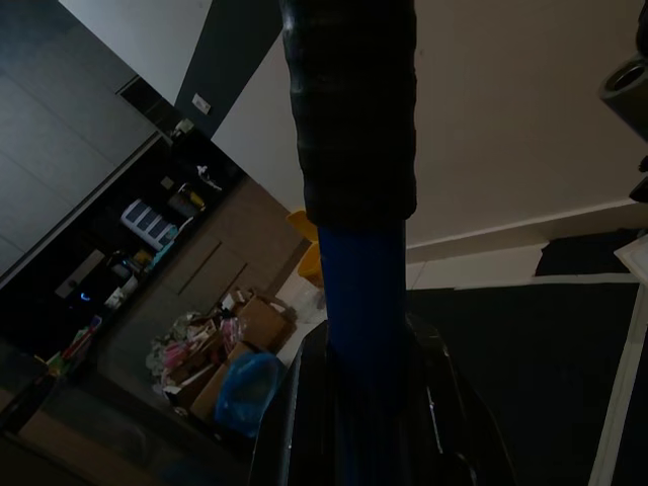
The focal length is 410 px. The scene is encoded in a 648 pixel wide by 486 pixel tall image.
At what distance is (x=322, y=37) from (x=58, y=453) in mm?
1015

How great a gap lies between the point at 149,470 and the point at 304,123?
1.076 metres

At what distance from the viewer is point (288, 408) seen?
72 mm

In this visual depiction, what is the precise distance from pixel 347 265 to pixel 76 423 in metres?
1.060

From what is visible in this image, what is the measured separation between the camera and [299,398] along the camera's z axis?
2.89 inches

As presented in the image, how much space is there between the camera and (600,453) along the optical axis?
79.9 cm

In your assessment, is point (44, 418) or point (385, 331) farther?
point (44, 418)

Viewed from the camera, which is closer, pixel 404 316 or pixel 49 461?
pixel 404 316

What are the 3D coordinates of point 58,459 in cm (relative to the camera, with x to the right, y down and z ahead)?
(-52.8, 42.6, 80.8)

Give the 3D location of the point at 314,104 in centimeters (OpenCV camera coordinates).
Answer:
(-0.2, -2.2, 6.5)

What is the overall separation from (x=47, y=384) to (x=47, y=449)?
0.239 meters

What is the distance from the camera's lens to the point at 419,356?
76 millimetres

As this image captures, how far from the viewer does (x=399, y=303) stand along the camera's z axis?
0.076 m

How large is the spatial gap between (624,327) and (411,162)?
109.8 centimetres

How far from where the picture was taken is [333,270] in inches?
2.88

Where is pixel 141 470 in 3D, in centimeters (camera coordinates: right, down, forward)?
(-39.9, 49.0, 88.4)

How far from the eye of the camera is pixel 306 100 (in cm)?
6.5

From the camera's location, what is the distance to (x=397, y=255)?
0.232 feet

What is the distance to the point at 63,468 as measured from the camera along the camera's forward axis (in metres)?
0.807

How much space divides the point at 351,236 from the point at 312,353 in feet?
0.089

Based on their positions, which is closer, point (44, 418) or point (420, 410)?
point (420, 410)
